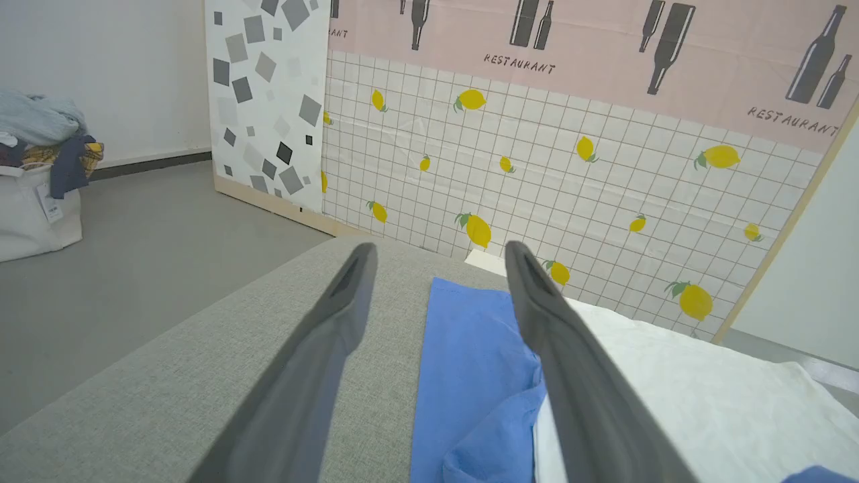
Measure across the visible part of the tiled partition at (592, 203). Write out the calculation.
Physical span ≈ 125.0 cm
Edges: (323, 136), (770, 248)
Apparent span = √((770 − 323)² + (248 − 136)²) = 461 px
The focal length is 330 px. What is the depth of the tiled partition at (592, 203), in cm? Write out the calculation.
Distance from the camera = focal length × physical span ÷ apparent span = 330 × 125.0 ÷ 461 = 89.5 cm
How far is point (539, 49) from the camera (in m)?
0.784
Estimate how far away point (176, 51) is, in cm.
144.7
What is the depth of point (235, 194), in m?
1.370
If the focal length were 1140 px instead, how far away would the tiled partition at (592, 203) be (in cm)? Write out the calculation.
Distance from the camera = focal length × physical span ÷ apparent span = 1140 × 125.0 ÷ 461 = 309.1 cm
